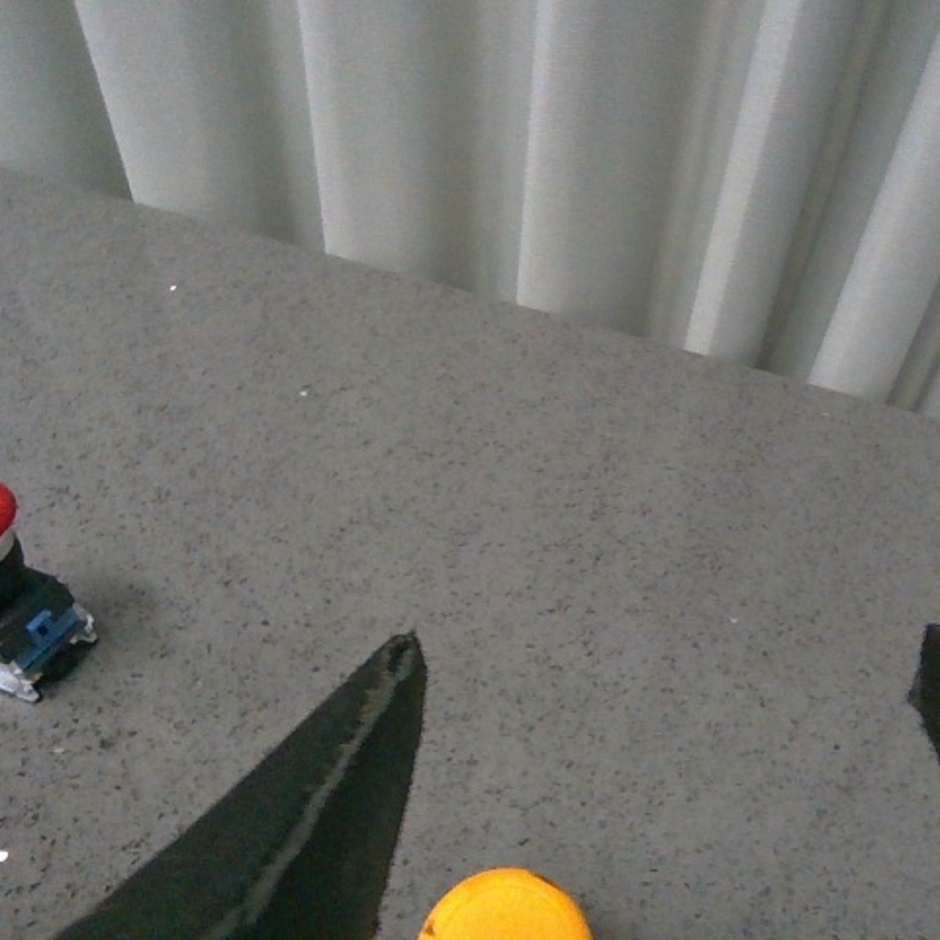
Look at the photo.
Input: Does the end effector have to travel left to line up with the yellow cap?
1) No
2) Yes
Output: 2
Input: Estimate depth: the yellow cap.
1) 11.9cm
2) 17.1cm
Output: 2
